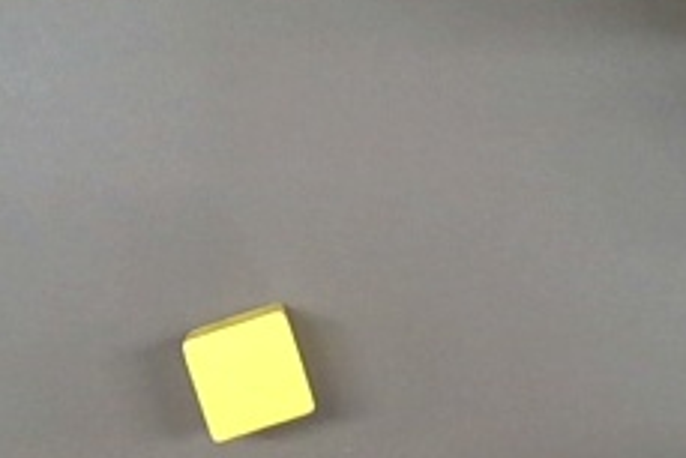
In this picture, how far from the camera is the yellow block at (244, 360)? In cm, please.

52.7

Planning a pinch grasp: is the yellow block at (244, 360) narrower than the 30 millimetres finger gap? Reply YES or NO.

NO

